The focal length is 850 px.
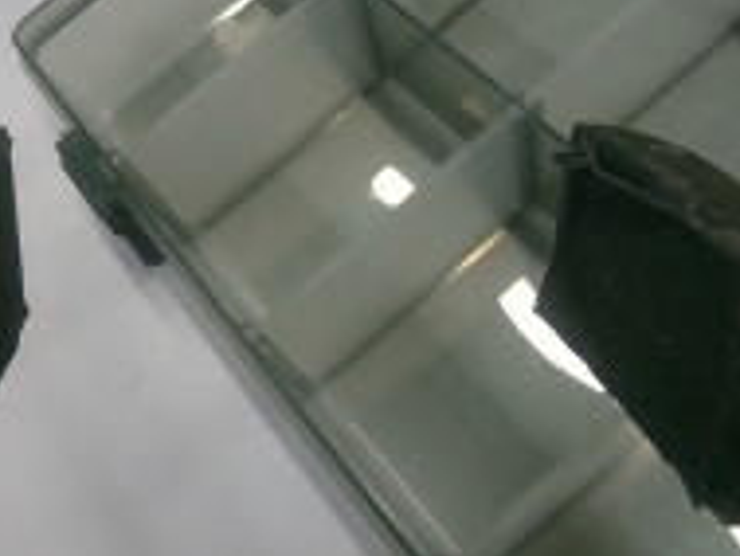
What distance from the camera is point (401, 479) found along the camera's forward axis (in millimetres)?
178

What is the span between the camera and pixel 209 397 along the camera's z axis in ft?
0.628

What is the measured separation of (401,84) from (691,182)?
0.415 ft

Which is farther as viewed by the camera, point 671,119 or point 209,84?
point 671,119

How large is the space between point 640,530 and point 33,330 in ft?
0.462

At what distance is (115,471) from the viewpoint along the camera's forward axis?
0.622 ft

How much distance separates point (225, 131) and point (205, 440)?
6.8cm

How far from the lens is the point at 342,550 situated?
176 mm

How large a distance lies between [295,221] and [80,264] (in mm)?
57

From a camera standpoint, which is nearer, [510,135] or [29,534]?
[510,135]

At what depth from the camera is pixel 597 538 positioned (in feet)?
0.550

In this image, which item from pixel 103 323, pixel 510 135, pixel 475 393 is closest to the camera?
pixel 510 135

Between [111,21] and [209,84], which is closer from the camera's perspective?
[209,84]

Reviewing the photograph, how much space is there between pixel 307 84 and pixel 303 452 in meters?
0.081

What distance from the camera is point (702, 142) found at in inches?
7.42

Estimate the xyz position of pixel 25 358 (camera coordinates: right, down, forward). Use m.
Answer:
(-0.086, 0.020, 0.204)

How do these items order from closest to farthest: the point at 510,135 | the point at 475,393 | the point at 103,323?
the point at 510,135 → the point at 475,393 → the point at 103,323

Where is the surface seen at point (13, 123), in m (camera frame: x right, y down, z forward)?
(-0.102, -0.044, 0.229)

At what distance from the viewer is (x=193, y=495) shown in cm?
18.5

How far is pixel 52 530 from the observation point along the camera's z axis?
0.188 meters

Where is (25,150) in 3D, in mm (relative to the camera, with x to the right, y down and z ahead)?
(-97, -35, 225)

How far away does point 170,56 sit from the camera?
220mm
